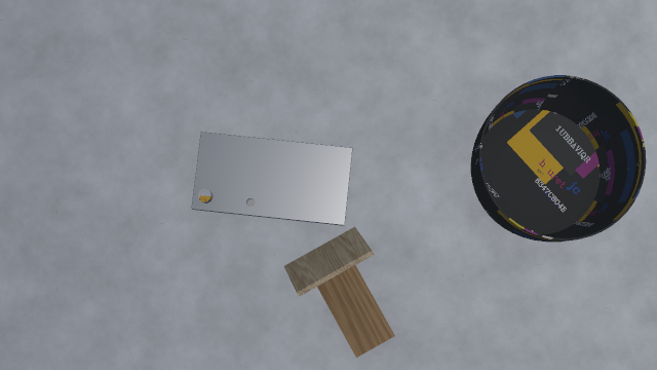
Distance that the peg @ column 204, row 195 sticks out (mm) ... 17 millimeters
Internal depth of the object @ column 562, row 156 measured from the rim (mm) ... 125 millimeters
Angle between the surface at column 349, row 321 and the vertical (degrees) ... 90 deg
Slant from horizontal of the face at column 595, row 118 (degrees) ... 83 deg
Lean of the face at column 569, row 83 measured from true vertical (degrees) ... 1 deg
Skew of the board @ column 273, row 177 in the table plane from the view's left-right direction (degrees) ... 6 deg
